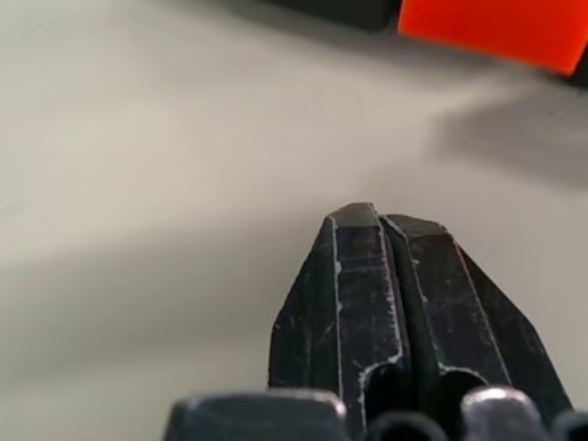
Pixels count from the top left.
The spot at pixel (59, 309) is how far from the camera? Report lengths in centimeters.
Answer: About 10.7 cm.
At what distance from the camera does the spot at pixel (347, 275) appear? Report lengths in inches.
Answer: About 2.8 in.
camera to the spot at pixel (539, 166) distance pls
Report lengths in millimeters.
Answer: About 115 mm.
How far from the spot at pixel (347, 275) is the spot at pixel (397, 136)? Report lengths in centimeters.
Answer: About 5.4 cm.
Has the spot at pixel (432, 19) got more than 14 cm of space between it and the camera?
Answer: No.
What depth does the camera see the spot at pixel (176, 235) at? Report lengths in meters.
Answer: About 0.112 m.
